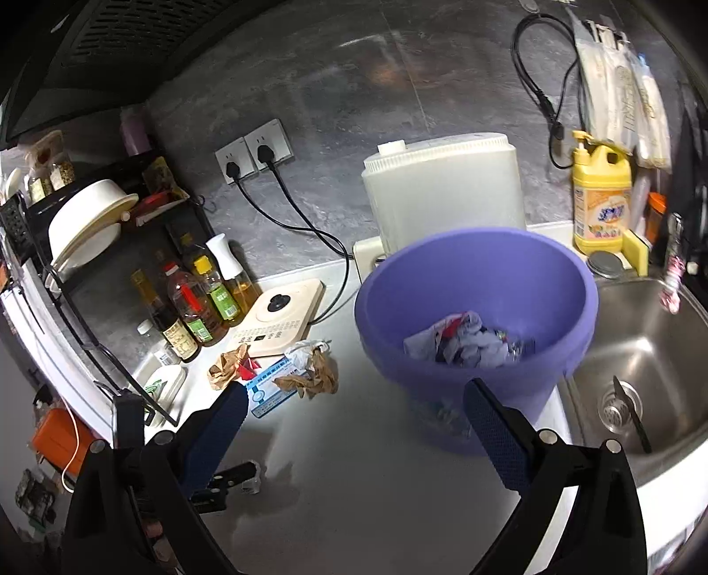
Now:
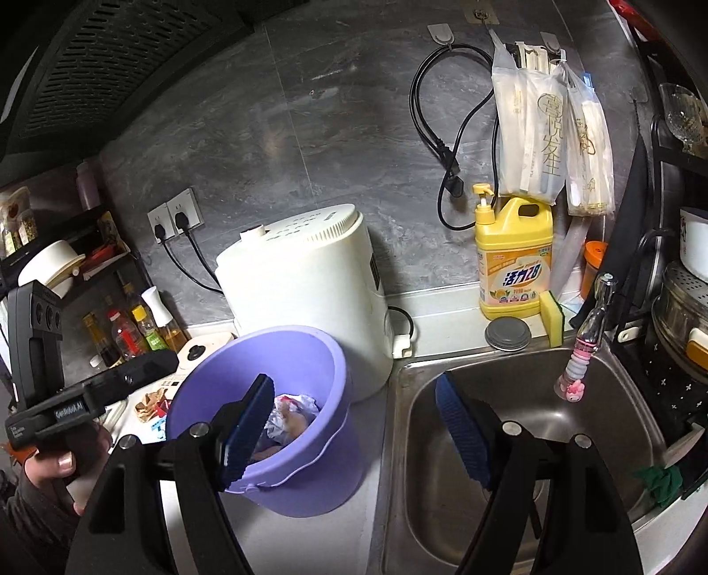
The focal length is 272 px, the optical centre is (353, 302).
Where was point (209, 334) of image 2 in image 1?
[290, 283]
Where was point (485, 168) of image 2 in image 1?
[574, 119]
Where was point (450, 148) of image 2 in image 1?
[549, 98]
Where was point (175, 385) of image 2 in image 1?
[261, 338]
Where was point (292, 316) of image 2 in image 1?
[470, 220]
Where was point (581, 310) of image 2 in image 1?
[653, 250]
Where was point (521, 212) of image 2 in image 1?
[608, 159]
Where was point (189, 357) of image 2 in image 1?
[270, 308]
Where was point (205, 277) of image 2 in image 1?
[290, 217]
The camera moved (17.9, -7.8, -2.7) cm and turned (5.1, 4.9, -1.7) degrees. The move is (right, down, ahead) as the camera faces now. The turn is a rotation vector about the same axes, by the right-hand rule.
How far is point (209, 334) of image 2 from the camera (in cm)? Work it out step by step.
Same point in image 1: (290, 283)
Lens distortion: too large to triangulate
Depth by eye ≈ 65.4 cm
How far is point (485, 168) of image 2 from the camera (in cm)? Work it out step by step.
Same point in image 1: (574, 119)
Lens distortion: too large to triangulate
Depth by eye ≈ 38.8 cm
